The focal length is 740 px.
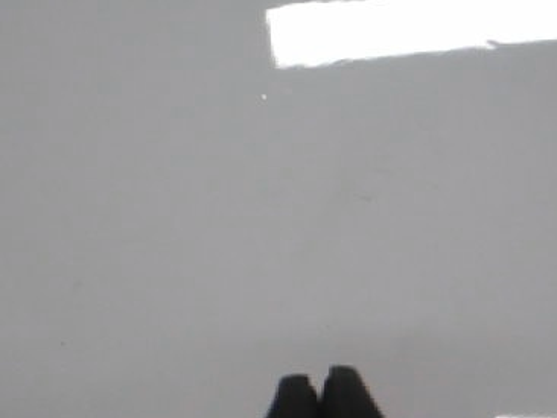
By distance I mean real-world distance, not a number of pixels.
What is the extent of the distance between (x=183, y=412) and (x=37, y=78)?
148 mm

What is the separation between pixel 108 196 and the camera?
11.71 inches

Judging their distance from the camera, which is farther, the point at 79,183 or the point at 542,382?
the point at 79,183

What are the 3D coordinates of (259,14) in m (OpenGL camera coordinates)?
(-0.007, 0.077, -0.299)

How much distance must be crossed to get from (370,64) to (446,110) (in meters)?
0.034

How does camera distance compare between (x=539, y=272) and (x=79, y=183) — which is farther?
(x=79, y=183)

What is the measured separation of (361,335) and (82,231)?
0.116 meters

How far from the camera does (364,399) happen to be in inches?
4.03

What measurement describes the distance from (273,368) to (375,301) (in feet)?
0.147

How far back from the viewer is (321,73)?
0.950 feet

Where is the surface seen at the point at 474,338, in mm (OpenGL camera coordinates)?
(69, -46, -260)

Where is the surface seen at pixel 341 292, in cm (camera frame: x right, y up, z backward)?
(2.3, -3.1, -27.2)

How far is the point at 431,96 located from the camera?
0.917 feet

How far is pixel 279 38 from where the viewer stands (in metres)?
0.295

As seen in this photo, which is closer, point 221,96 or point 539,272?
point 539,272

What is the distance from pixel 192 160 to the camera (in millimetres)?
293

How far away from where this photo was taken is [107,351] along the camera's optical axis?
286 mm

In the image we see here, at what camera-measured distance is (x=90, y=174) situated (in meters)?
0.301

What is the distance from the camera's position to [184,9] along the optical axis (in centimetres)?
30.5

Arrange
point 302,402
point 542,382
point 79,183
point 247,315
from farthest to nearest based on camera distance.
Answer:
point 79,183, point 247,315, point 542,382, point 302,402

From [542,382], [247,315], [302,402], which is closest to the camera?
[302,402]

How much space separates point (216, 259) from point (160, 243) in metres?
0.023

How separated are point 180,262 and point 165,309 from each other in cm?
1.9
